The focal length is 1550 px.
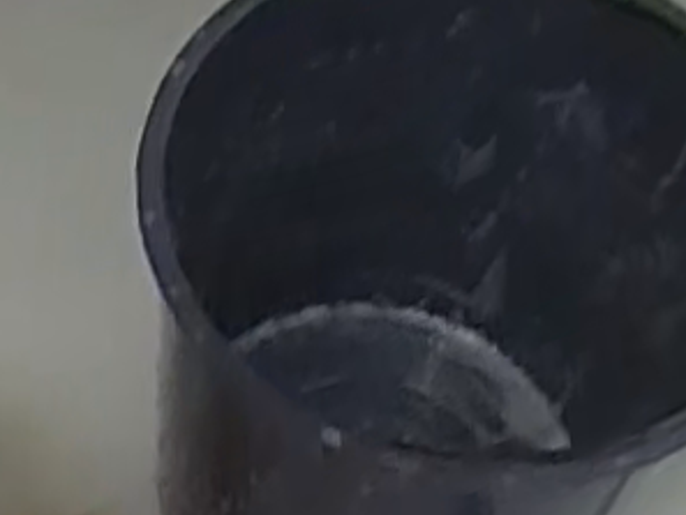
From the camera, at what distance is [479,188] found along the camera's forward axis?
31.19 inches

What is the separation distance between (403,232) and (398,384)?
0.08 meters

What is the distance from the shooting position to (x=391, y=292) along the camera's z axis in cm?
83.8

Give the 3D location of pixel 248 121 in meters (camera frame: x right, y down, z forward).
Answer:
(-0.044, -0.063, 0.721)

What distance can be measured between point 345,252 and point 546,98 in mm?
137

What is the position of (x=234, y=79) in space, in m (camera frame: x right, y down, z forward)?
(-0.048, -0.079, 0.695)

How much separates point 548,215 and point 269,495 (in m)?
0.27

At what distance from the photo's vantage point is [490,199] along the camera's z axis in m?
0.80

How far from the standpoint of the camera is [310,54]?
696 millimetres

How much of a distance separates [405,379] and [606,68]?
8.13 inches

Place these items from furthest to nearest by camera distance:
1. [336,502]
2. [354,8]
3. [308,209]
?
[308,209]
[354,8]
[336,502]

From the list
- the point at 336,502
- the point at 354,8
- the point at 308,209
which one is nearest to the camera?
the point at 336,502

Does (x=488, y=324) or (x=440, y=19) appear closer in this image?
(x=440, y=19)

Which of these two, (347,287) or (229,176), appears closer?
(229,176)

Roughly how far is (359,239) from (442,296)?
0.226 feet

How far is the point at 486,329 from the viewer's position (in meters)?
0.84

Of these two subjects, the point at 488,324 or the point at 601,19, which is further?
the point at 488,324

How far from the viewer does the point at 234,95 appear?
705mm

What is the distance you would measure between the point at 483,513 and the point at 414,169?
258 millimetres

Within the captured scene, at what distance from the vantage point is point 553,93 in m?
0.73

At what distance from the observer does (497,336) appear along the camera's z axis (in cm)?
84.3

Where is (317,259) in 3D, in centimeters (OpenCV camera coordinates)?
(-1.3, 0.1, 80.9)

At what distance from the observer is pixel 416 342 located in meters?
0.84
